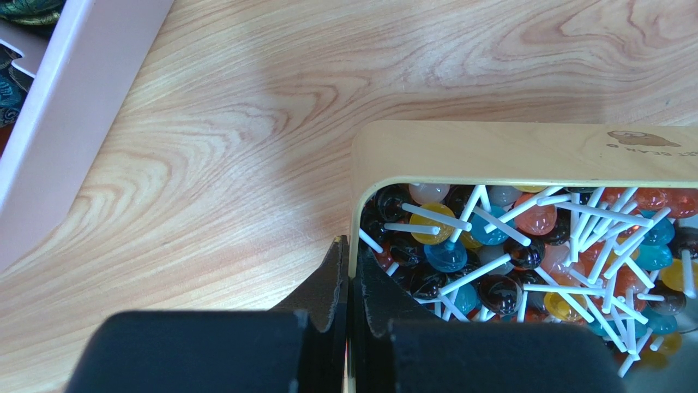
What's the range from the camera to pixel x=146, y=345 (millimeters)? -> ~31 millimeters
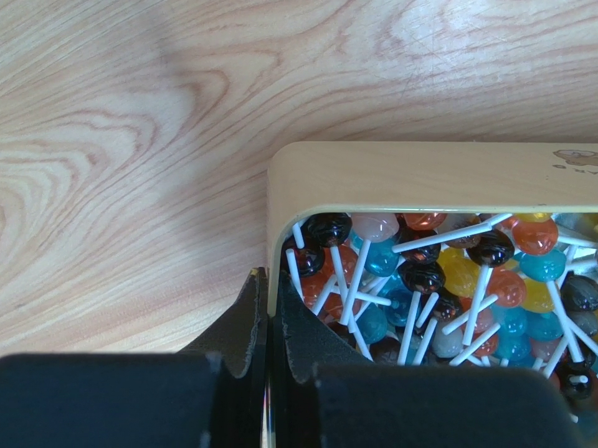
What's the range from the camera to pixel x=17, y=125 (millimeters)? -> ~132 millimeters
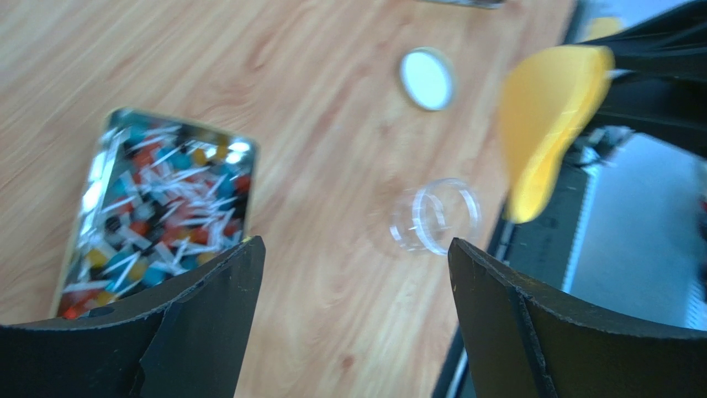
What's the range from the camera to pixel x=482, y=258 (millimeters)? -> ~116 millimeters
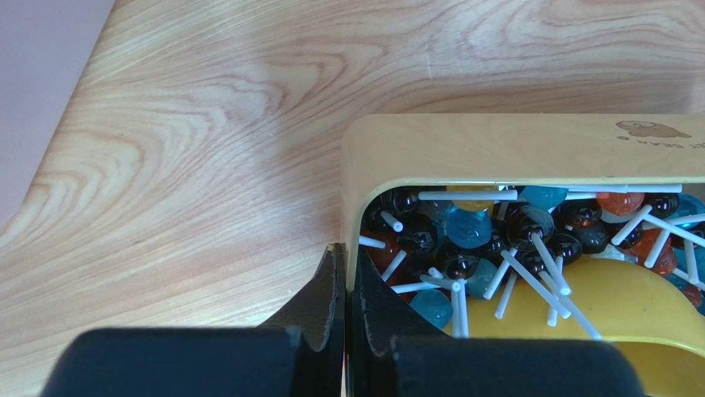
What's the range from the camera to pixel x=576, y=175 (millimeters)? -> ~109 millimeters
